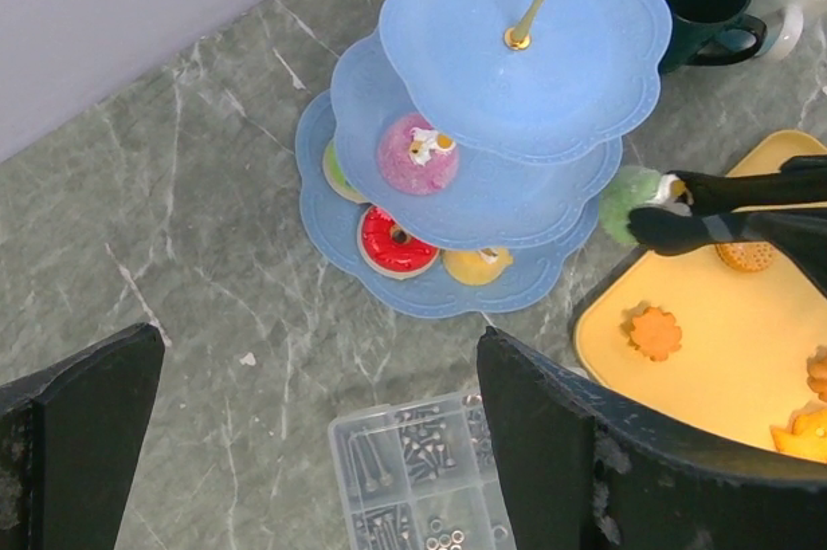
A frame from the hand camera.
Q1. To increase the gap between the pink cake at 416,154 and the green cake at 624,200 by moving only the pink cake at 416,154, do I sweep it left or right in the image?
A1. Left

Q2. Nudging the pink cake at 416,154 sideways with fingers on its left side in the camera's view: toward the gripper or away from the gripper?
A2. Away from the gripper

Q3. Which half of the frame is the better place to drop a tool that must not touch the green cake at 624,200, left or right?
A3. Left

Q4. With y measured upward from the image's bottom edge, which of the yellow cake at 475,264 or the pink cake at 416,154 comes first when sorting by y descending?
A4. The pink cake

